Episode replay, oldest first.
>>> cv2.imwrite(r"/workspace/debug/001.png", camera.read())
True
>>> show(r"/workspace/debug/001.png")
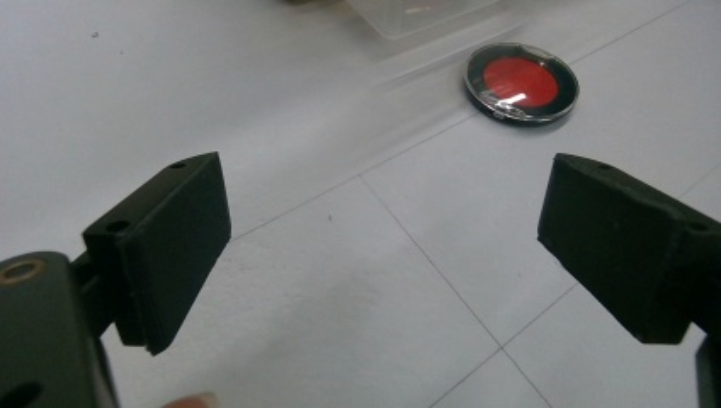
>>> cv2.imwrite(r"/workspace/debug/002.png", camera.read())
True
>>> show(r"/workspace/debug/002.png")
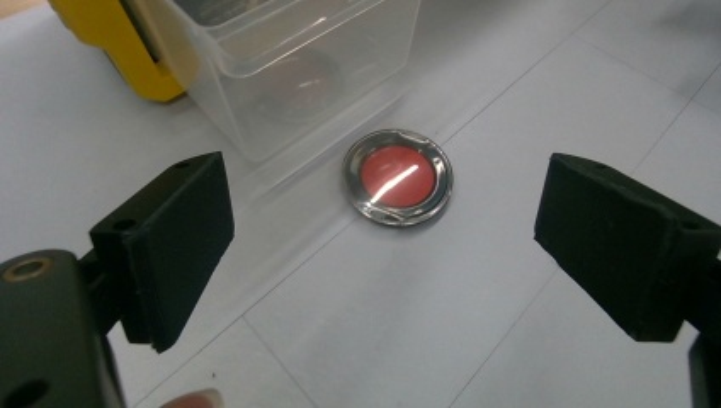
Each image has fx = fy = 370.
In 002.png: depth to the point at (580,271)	8.4 centimeters.
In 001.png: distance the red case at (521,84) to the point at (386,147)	8.7 centimeters.
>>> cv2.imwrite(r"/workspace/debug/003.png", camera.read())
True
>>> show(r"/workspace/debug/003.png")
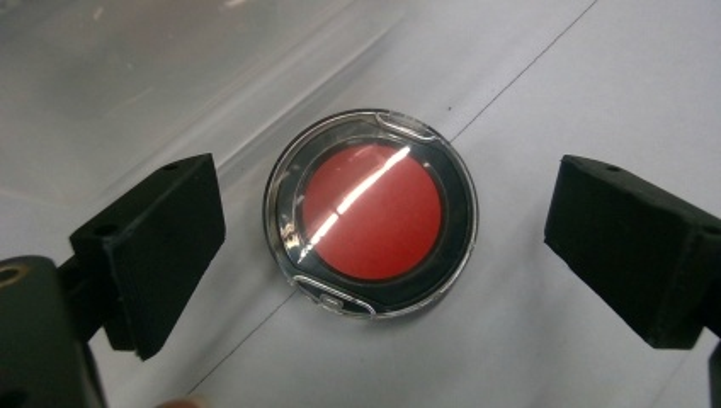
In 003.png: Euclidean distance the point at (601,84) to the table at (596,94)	0.5 centimeters.
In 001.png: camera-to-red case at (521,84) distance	20.3 centimeters.
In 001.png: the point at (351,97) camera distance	20.2 centimeters.
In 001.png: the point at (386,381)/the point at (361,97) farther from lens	The point at (361,97).
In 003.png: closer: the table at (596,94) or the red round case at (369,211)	The red round case.
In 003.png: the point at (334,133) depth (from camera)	11.4 centimeters.
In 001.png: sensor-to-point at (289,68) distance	21.4 centimeters.
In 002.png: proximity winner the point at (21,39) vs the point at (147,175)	The point at (147,175).
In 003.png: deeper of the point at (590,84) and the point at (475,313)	The point at (590,84).
